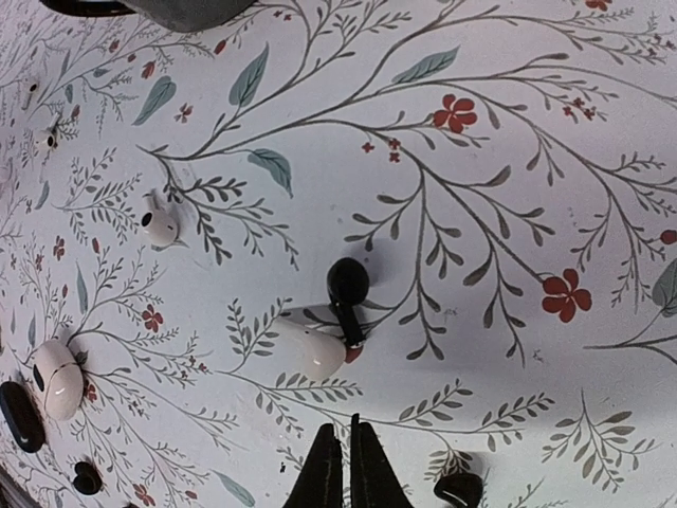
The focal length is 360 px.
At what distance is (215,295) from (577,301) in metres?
0.14

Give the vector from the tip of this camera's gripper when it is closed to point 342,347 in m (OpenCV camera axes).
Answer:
(-0.001, -0.019, 0.031)

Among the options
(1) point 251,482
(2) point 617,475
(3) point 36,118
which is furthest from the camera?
(3) point 36,118

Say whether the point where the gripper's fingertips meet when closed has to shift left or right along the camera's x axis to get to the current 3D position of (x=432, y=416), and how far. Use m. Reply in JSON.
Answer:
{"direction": "right", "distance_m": 0.032}

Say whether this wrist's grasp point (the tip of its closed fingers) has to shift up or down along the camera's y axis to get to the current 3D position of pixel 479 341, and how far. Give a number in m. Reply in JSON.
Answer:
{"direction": "up", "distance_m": 0.021}

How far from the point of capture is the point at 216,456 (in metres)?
0.15

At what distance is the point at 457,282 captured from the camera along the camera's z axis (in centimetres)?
11.9

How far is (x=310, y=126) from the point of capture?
0.448 ft

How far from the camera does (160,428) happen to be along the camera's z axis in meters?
0.16

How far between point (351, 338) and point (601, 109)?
127mm

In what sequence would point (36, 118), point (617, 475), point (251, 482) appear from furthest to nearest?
point (36, 118)
point (251, 482)
point (617, 475)

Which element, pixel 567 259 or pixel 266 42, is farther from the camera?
pixel 266 42

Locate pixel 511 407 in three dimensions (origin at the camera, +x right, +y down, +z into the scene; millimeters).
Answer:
(62, 56, 112)

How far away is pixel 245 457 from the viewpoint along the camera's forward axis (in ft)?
0.47

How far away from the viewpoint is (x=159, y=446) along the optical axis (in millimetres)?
161

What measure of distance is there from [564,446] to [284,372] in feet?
0.38

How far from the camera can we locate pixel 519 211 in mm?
113

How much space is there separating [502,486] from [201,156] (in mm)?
189

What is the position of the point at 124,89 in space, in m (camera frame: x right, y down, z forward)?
(-0.128, -0.097, 0.174)

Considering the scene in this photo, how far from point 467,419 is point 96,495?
26.9cm

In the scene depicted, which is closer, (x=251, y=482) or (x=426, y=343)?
(x=426, y=343)

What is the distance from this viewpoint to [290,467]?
0.14 meters

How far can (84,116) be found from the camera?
0.19m

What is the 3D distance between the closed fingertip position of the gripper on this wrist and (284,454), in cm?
6.2

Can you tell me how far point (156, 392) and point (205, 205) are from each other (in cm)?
9.9

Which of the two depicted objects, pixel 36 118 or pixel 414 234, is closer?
pixel 414 234

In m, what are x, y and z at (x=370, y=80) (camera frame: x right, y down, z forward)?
(0.012, -0.066, 0.130)
